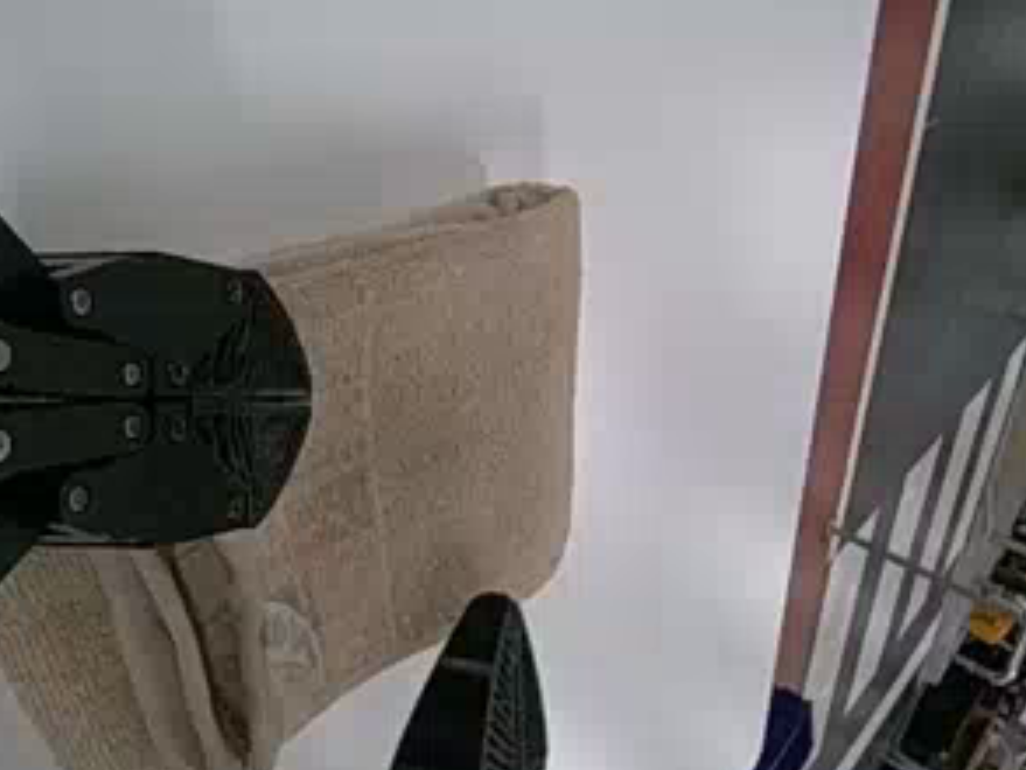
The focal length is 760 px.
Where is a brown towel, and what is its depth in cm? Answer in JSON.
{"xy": [180, 652], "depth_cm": 21.4}
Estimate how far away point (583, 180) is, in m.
0.330
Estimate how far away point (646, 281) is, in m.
0.390
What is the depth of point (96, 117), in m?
0.189
